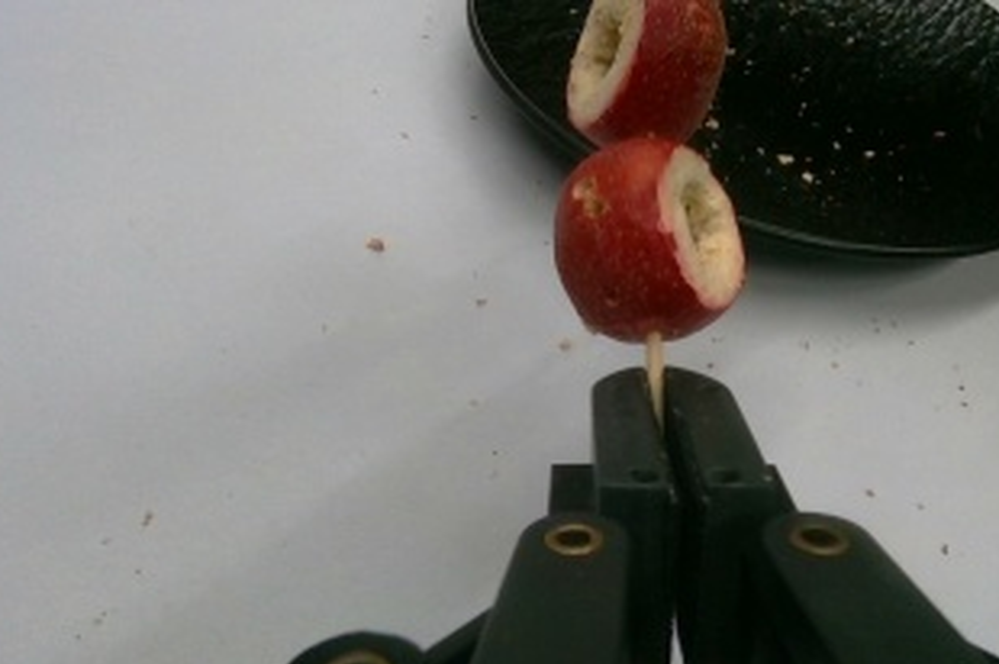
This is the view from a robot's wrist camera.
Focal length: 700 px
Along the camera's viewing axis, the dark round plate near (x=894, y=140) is 22.9 centimetres out.
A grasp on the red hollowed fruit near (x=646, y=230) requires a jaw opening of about 2.4 centimetres.
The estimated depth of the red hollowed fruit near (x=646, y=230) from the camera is 8.2 centimetres.
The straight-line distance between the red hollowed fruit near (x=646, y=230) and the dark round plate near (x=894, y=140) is 18.5 centimetres.
